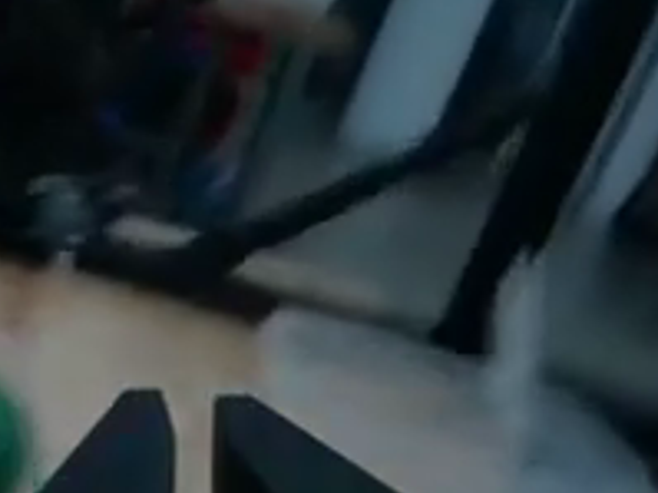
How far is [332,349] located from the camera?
573 millimetres

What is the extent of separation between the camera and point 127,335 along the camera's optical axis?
2.219ft

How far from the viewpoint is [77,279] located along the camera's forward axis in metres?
0.73

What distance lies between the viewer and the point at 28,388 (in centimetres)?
54.5

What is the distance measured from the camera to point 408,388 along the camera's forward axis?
1.908ft

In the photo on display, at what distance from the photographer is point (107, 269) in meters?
0.76

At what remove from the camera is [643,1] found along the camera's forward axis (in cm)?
76.1

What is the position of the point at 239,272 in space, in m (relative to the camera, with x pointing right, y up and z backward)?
(-0.070, -0.020, -0.820)

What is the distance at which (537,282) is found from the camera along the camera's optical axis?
816 mm

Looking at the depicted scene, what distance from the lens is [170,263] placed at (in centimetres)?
76.9
